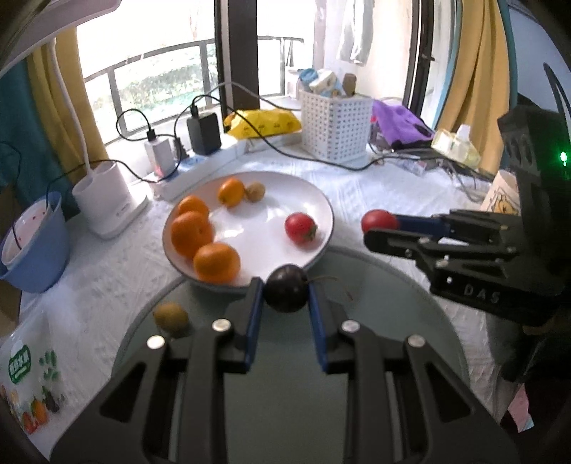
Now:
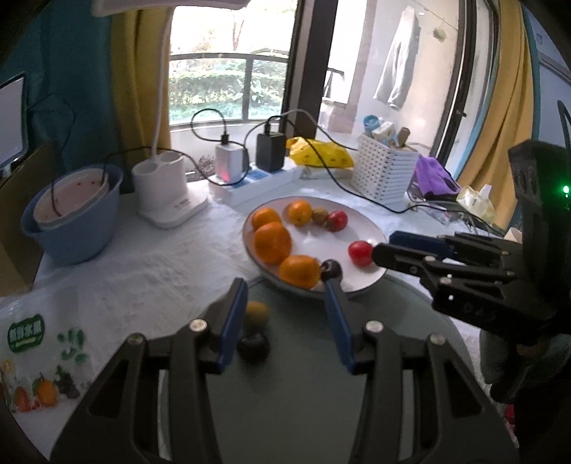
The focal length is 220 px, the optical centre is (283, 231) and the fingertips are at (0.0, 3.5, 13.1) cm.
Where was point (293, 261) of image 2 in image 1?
[204, 253]
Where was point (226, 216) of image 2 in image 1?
[162, 213]
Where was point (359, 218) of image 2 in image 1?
[302, 185]
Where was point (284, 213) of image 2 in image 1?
[214, 197]
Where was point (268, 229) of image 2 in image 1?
[181, 221]
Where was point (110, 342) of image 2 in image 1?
[72, 357]
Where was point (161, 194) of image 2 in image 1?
[100, 206]
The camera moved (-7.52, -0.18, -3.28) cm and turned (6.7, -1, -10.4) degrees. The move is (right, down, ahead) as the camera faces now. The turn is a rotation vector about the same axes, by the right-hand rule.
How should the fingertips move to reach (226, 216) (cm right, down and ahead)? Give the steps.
Same point in image 1: (162, 213)
Lens distortion: too large to triangulate
Depth by eye ≈ 31.0 cm
Right of the camera ≈ -8.4 cm
Down from the camera ≈ -2.1 cm
From the fingertips = (right, down, depth) − fingertips = (-8.4, -2.1, 31.0) − (0.0, 3.5, 13.1) = (-8.4, -5.6, 17.9) cm
If I closed now, would that point be between the fingertips? no
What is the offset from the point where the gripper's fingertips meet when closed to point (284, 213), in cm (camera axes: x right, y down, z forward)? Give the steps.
Same point in image 1: (214, 197)
Lens distortion: small
Corrected for the turn = (214, 197) rotated by (-6.7, 1, 10.4) degrees = (224, 212)
Parallax in x = 224 − 284 = -60 px
Pixels from centre = 224 − 283 = -59 px
Depth = (focal length × move right − pixels from centre × move ahead) ÷ parallax = (220 × (-7.52) − (-59) × (-3.28)) ÷ (-60) = (-1654.4 − 193.52) ÷ (-60) = -1847.92 ÷ (-60) = 30.8 cm
Right of the camera = (x − centre x) × depth ÷ focal length = (284 − 283) × 30.8 ÷ 220 = 0.1 cm
Down from the camera = (y − centre y) × depth ÷ focal length = (213 − 231) × 30.8 ÷ 220 = -2.5 cm
From the fingertips = (right, down, depth) − fingertips = (0.1, -2.5, 30.8) − (0.0, 3.5, 13.1) = (0.1, -6.0, 17.7) cm
If I closed now, would that point be between the fingertips? no
